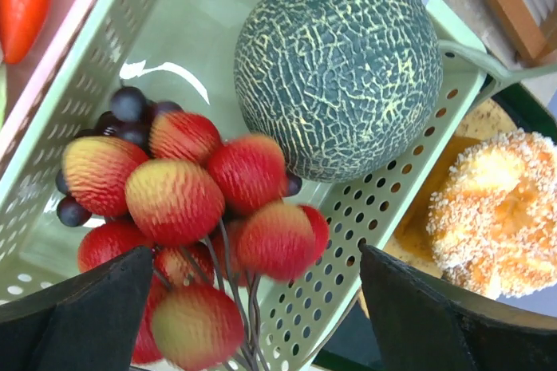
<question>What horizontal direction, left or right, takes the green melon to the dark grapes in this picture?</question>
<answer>left</answer>
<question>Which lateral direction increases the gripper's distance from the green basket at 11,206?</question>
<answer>right</answer>
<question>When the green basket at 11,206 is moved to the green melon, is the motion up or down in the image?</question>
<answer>up</answer>
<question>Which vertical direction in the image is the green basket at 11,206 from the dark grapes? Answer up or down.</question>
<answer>down</answer>
